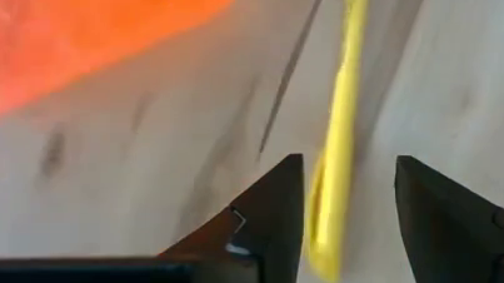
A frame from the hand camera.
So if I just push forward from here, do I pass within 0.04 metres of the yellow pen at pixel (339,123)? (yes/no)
yes

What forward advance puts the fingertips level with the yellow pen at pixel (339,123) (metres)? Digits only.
0.075

